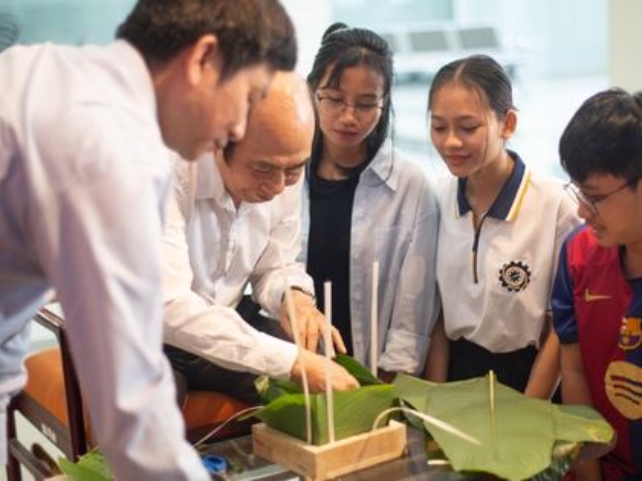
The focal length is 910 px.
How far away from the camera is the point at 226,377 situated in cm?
239

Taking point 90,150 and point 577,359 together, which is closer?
point 90,150

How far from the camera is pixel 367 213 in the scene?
2450 mm

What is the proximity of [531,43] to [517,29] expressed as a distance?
24 cm

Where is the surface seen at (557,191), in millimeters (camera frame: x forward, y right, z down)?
(2239, 590, -122)

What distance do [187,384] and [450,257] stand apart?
76cm

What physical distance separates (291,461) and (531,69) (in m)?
9.75

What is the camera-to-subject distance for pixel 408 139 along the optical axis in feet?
29.8

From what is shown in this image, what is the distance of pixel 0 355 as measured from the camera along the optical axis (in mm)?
1632

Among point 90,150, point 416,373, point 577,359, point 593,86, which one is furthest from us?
point 593,86

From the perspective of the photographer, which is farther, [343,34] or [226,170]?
[343,34]

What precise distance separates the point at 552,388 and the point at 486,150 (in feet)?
1.95

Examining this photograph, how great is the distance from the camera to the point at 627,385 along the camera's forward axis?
186 cm

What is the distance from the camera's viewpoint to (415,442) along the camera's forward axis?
1.66m

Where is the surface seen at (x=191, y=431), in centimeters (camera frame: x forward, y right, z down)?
(183, -26, 38)

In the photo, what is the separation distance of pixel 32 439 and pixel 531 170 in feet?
7.90

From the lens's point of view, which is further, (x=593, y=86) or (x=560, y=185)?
(x=593, y=86)

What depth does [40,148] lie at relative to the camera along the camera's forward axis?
100cm

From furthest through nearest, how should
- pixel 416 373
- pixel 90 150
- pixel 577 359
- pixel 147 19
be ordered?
pixel 416 373 > pixel 577 359 > pixel 147 19 > pixel 90 150

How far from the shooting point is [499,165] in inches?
88.9

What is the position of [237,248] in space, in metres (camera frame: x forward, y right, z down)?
(2.21, -0.20, 0.02)

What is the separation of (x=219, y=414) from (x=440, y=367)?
60 centimetres

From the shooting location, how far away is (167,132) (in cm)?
120
